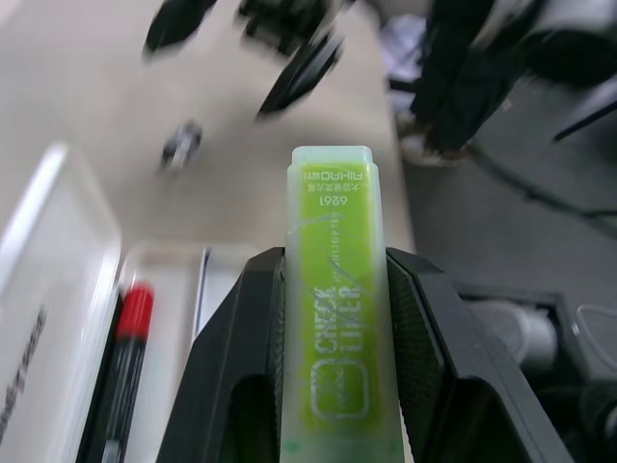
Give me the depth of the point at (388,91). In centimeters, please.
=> 41.7
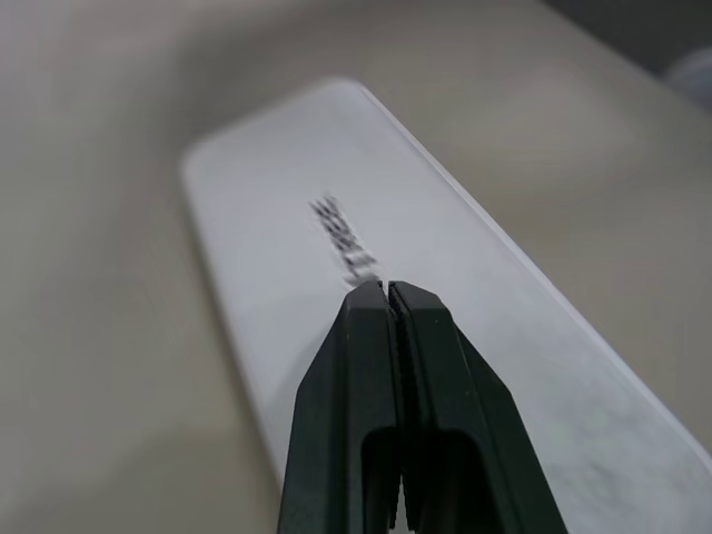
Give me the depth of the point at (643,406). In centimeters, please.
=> 8.9
